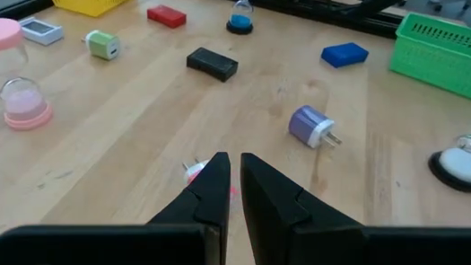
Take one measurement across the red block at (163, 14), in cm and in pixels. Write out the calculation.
Actual size ≈ 6.7 cm
Endpoints: (149, 8), (184, 23)
Apparent size = sqrt((184 - 149)^2 + (23 - 8)^2) = 38 px
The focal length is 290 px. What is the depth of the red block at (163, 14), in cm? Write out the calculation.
Depth = focal length * actual size / apparent size = 290 * 6.7 / 38 = 51.1 cm
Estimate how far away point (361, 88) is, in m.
0.386
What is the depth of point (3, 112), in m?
0.307
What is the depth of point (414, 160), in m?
0.296
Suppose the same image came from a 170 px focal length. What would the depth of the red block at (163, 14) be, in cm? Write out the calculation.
Depth = focal length * actual size / apparent size = 170 * 6.7 / 38 = 30.0 cm
